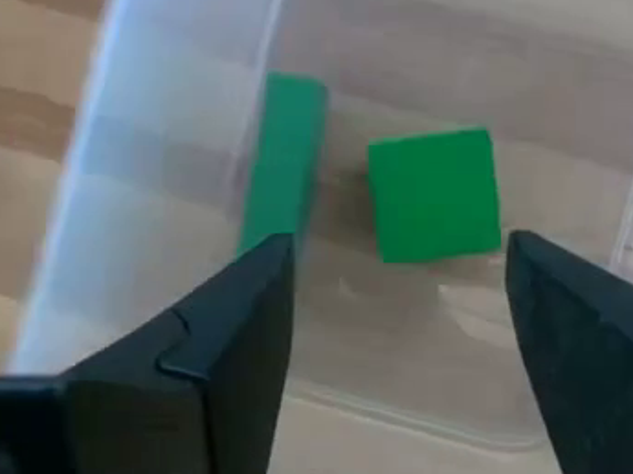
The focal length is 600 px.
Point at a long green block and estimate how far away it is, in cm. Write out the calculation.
Position in the image: (285, 171)
Edges: (252, 160), (314, 172)
Size in the image = √((314 − 252)² + (172 − 160)²) = 63 px
Actual size ≈ 1.6 cm
Distance = focal length × actual size / size in the image = 600 × 1.6 / 63 = 15.2 cm
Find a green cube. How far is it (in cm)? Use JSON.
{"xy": [435, 195], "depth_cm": 14.6}
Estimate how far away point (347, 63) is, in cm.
18.1
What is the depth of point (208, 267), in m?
0.183
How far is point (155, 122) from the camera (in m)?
0.184
